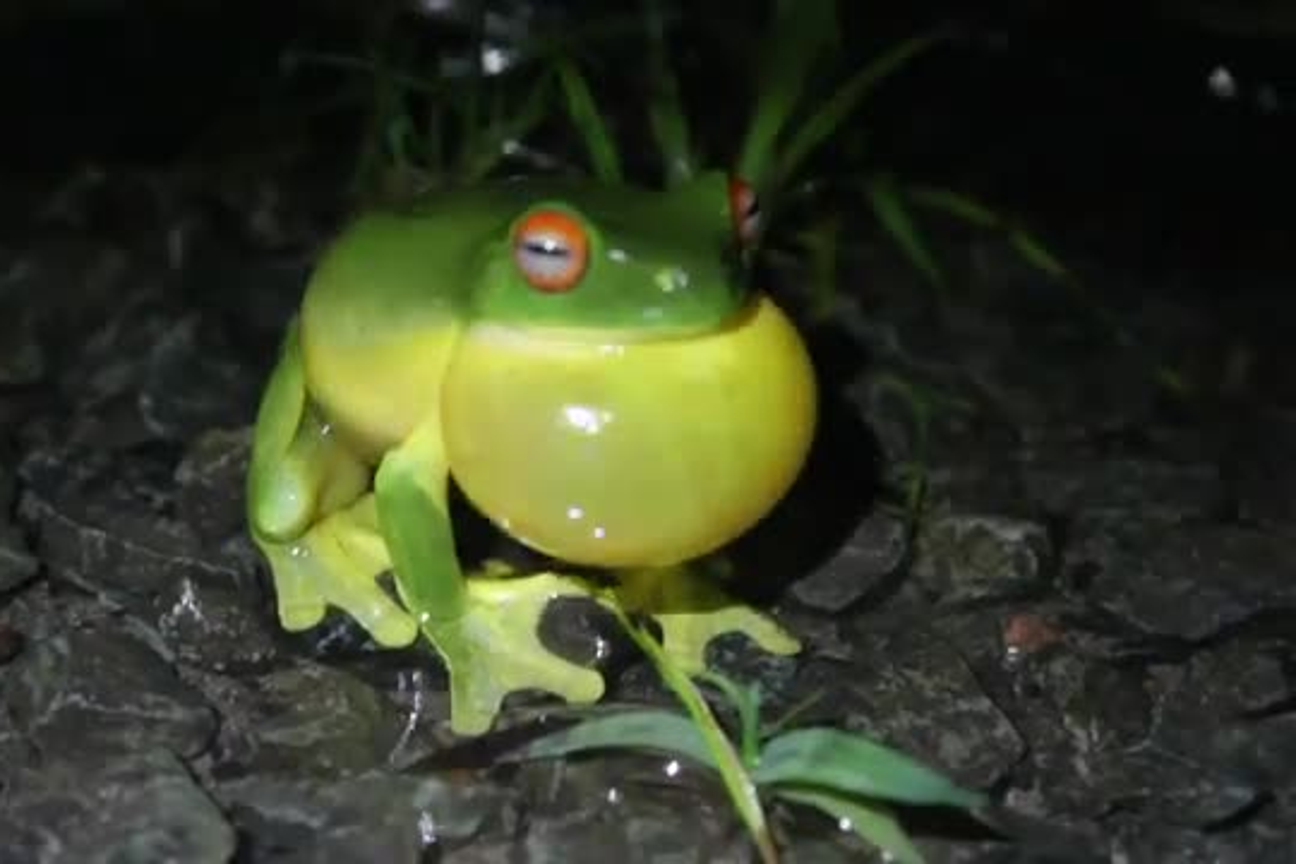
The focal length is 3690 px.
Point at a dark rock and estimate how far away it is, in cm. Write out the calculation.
Location: (918, 704)
Opposite edges: (812, 661), (1021, 754)
Size in the image = √((1021 − 812)² + (754 − 661)²) = 229 px
True size ≈ 1.9 cm
Depth = focal length × true size / size in the image = 3690 × 1.9 / 229 = 30.6 cm
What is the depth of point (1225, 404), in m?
0.367
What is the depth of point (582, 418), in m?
0.293
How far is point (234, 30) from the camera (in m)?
0.457
